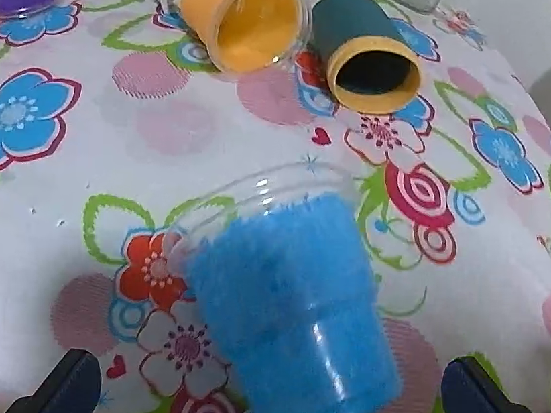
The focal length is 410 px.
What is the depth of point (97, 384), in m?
0.105
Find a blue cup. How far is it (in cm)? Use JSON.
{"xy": [294, 310], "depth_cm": 11.9}
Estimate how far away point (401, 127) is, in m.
0.284
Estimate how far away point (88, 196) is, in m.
0.192
